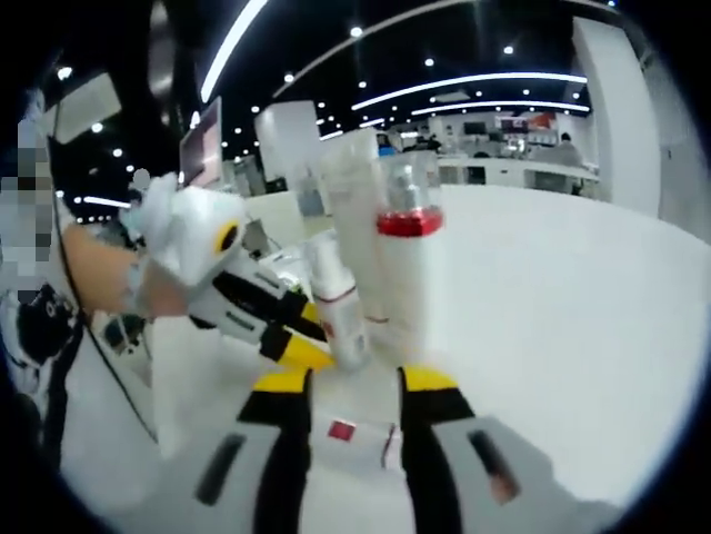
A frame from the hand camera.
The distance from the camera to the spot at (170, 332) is 29.4 centimetres.
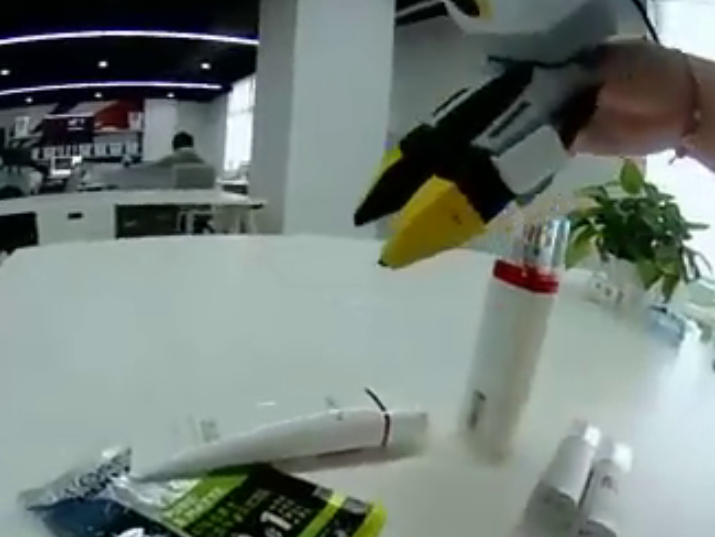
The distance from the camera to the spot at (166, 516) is 18.4 centimetres.
